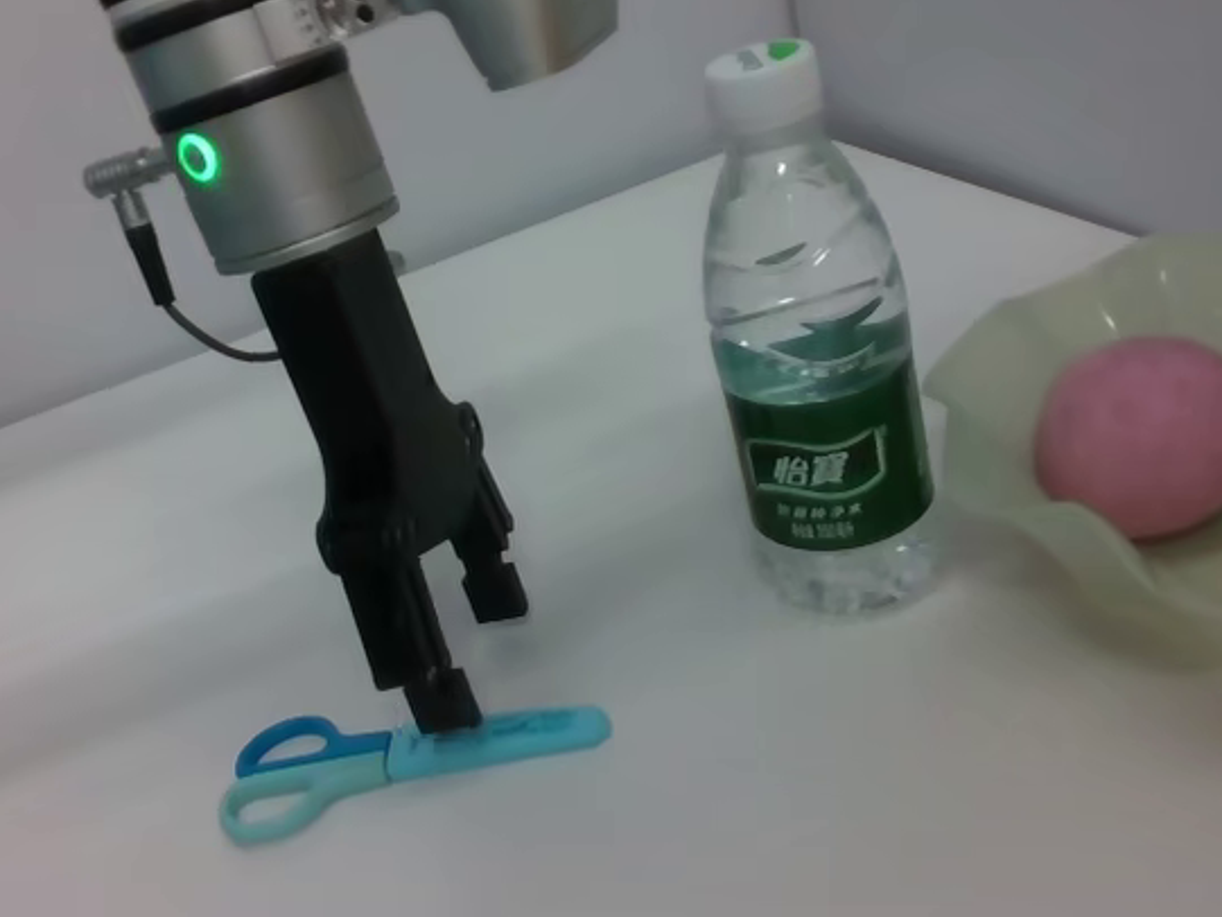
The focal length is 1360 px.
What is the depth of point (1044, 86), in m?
0.653
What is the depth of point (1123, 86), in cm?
59.9
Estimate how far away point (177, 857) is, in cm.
42.1
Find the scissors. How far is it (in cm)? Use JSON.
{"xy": [353, 764], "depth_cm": 43.2}
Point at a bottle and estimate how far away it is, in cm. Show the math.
Position in the image: (805, 299)
Opposite edges: (760, 43), (861, 613)
Apparent size = √((861 − 760)² + (613 − 43)²) = 579 px
Actual size ≈ 17.7 cm
Distance = focal length × actual size ÷ apparent size = 1360 × 17.7 ÷ 579 = 41.6 cm
